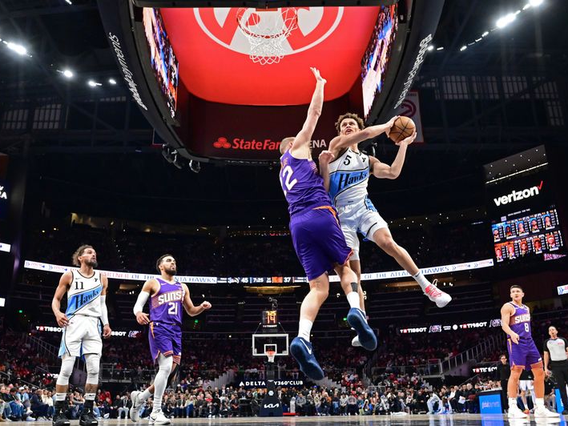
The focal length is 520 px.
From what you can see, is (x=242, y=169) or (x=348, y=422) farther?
(x=242, y=169)

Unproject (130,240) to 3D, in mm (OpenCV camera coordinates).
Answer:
(-10479, 1885, 35807)

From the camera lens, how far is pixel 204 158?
761cm

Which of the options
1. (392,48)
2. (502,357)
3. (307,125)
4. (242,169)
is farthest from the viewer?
(242,169)

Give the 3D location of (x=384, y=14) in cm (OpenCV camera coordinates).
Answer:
(126, -248, 649)

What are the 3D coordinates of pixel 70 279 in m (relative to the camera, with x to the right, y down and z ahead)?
(-2.58, 0.81, 6.38)

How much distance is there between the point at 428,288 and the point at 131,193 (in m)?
33.1

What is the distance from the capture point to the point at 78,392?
20.9 metres

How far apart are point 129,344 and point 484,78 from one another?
955 inches

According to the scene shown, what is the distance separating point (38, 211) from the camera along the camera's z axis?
1230 inches

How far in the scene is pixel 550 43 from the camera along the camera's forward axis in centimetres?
2115

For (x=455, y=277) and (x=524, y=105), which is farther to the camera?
(x=455, y=277)

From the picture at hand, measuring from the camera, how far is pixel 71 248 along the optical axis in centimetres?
3252

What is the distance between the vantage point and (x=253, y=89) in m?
7.82

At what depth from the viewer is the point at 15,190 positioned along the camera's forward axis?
88.5 feet

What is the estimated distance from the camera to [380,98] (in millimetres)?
6506

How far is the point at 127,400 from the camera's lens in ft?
70.0

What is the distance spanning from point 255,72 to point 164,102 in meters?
1.66

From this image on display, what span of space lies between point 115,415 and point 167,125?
59.6 ft

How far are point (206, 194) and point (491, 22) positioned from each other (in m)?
23.2

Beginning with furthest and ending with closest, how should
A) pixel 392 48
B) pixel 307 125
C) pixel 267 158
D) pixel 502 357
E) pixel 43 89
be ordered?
pixel 43 89
pixel 502 357
pixel 267 158
pixel 392 48
pixel 307 125

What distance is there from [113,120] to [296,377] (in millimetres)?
16492

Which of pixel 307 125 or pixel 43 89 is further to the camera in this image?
pixel 43 89
